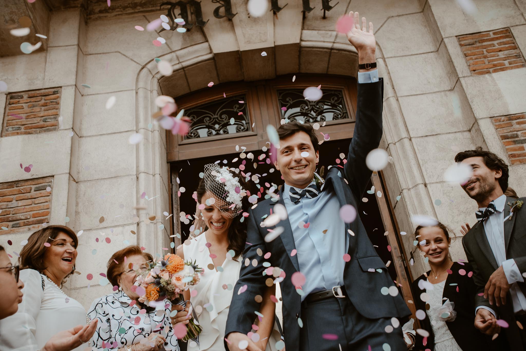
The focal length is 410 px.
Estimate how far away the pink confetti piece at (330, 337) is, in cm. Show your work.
Edge pixels: (321, 336), (338, 337)
Actual size: about 8.2 cm
Size in the image = sqrt((338 - 321)^2 + (337 - 336)^2) = 17 px
Distance = focal length * actual size / size in the image = 410 * 8.2 / 17 = 197.8 cm
